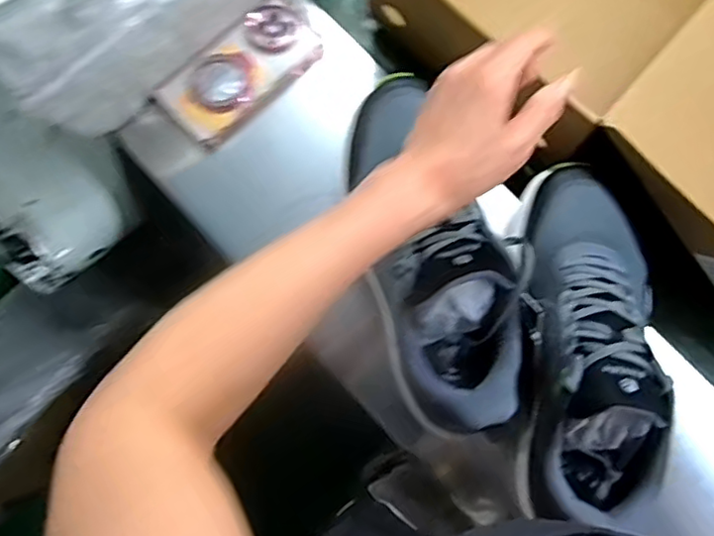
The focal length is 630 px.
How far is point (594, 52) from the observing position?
2.583ft

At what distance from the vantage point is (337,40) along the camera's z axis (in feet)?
2.09

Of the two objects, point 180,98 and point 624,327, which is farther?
point 180,98

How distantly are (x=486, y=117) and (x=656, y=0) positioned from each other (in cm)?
53.0

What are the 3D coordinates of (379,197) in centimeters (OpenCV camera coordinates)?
(1.3, -3.8, 33.8)

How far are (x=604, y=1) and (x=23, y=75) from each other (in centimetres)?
64.2

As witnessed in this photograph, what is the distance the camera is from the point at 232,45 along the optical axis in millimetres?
621

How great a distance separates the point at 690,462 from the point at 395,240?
0.38 meters

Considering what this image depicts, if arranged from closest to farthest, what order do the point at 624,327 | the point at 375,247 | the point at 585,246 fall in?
the point at 375,247 → the point at 624,327 → the point at 585,246

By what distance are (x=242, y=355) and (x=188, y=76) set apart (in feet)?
1.28

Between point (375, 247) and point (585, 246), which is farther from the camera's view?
point (585, 246)

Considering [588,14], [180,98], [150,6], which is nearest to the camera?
[150,6]

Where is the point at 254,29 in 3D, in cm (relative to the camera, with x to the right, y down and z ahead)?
(-9.9, -23.5, 62.2)

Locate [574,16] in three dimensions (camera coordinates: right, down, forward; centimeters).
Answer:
(27.9, -32.1, 77.6)

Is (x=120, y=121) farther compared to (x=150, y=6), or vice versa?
(x=120, y=121)

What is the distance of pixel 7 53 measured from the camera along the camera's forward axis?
1.688 feet

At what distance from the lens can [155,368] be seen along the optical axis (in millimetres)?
298

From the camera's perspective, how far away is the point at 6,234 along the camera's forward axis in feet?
2.21

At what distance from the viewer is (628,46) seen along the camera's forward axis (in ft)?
2.51

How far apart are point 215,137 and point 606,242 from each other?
370mm

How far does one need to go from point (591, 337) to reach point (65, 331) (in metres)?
0.84

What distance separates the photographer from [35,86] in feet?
1.73

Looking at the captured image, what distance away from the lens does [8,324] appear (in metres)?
0.98
